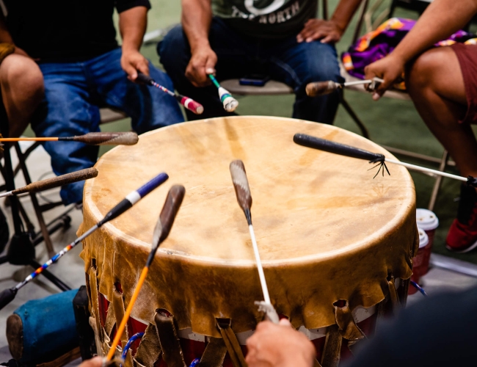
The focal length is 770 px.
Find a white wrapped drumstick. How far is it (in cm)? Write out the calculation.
Position in the image: (246, 207)
Edges: (235, 161), (274, 323)
Size in pixels = √((274 − 235)² + (323 − 161)²) = 167 px
Actual size ≈ 28.7 cm
Depth = focal length × actual size / size in pixels = 770 × 28.7 / 167 = 132.3 cm
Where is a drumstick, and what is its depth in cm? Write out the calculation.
Position in the image: (157, 241)
Edges: (106, 364), (180, 185)
Size in pixels = √((180 − 106)² + (364 − 185)²) = 194 px
Actual size ≈ 31.5 cm
Depth = focal length × actual size / size in pixels = 770 × 31.5 / 194 = 125.0 cm
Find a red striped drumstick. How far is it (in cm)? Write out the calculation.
Position in the image: (177, 97)
Edges: (137, 74), (203, 111)
Size in pixels = √((203 − 137)² + (111 − 74)²) = 76 px
Actual size ≈ 17.8 cm
Depth = focal length × actual size / size in pixels = 770 × 17.8 / 76 = 180.3 cm
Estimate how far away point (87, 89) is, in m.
2.17
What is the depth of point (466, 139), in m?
2.07
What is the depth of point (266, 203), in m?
1.43
